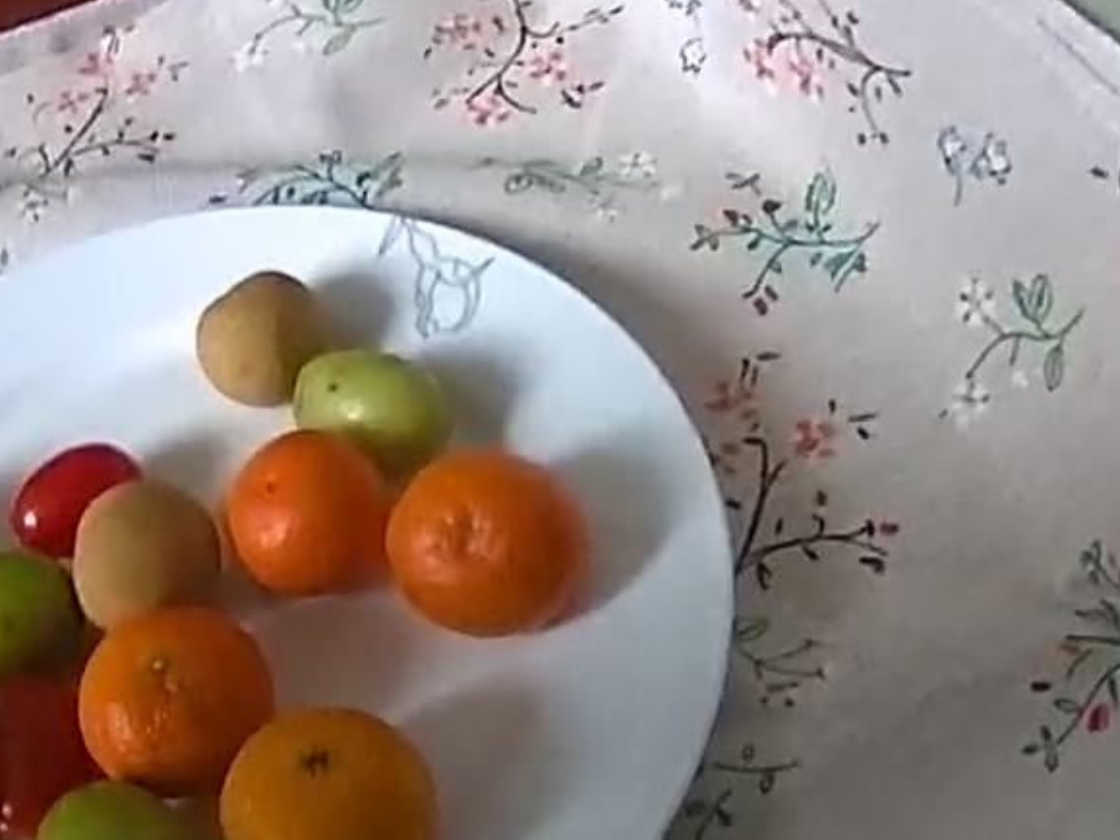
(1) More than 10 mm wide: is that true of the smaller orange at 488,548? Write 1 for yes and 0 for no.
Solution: 1
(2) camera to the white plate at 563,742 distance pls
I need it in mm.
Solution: The camera is 240 mm from the white plate at 563,742.
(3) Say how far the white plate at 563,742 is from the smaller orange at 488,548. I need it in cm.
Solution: Estimated: 3.5 cm.
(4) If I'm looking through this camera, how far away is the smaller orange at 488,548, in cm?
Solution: 24.0 cm.
